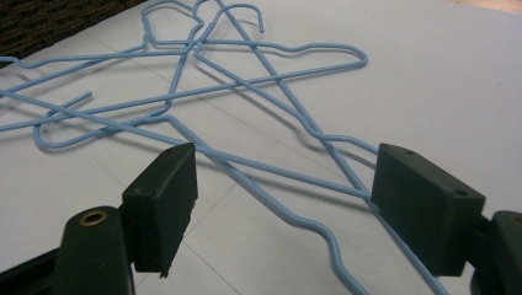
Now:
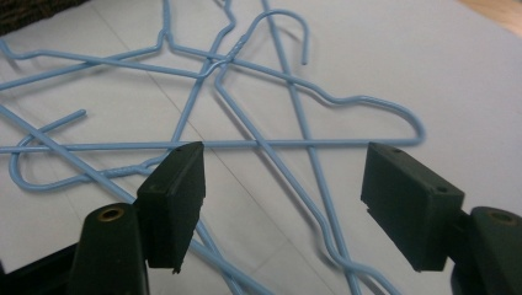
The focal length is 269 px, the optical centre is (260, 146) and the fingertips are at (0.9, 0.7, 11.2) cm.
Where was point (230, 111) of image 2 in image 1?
[209, 72]
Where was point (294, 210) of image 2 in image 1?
[276, 121]
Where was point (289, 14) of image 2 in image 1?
[242, 5]
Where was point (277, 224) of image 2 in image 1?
[265, 132]
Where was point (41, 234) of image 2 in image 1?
[66, 178]
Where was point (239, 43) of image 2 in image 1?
[208, 29]
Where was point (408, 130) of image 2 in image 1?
[353, 59]
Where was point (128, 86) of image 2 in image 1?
[124, 73]
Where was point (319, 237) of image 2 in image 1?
[301, 134]
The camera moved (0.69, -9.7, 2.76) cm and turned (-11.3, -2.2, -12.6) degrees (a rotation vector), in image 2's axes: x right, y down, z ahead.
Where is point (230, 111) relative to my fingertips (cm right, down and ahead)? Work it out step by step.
Same point in image 1: (209, 72)
Lens distortion: small
Without the rotation = (209, 72) rotated by (11.3, 2.2, 12.6) degrees = (241, 3)
Shift in y = 3 - 111 = -108 px
Pixels from centre = 3 - 146 = -143 px
Depth = (focal length · move down - pixels from centre · move ahead) / shift = (269 · (-9.7) - (-143) · 2.76) / (-108) = (-2609.3 - (-394.68)) / (-108) = -2214.62 / (-108) = 20.5 cm
Right of the camera = (x - centre x) · depth / focal length = (230 - 260) · 20.5 / 269 = -2.3 cm
Down from the camera = (y - centre y) · depth / focal length = (111 - 146) · 20.5 / 269 = -2.7 cm
Offset = (right, down, depth) - fingertips = (-2.3, -2.7, 20.5) - (0.9, 0.7, 11.2) = (-3.2, -3.4, 9.3) cm
If I closed now, would that point be between the fingertips? no
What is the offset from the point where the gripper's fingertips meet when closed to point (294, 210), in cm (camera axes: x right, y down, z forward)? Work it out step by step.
Same point in image 1: (276, 121)
Lens distortion: small
Without the rotation = (276, 121) rotated by (11.3, 2.2, 12.6) degrees = (298, 72)
Shift in y = 72 - 210 = -138 px
Pixels from centre = 72 - 146 = -74 px
Depth = (focal length · move down - pixels from centre · move ahead) / shift = (269 · (-9.7) - (-74) · 2.76) / (-138) = (-2609.3 - (-204.24)) / (-138) = -2405.06 / (-138) = 17.4 cm
Right of the camera = (x - centre x) · depth / focal length = (294 - 260) · 17.4 / 269 = 2.2 cm
Down from the camera = (y - centre y) · depth / focal length = (210 - 146) · 17.4 / 269 = 4.1 cm
Offset = (right, down, depth) - fingertips = (2.2, 4.1, 17.4) - (0.9, 0.7, 11.2) = (1.3, 3.4, 6.2) cm
If I closed now, would that point be between the fingertips? no
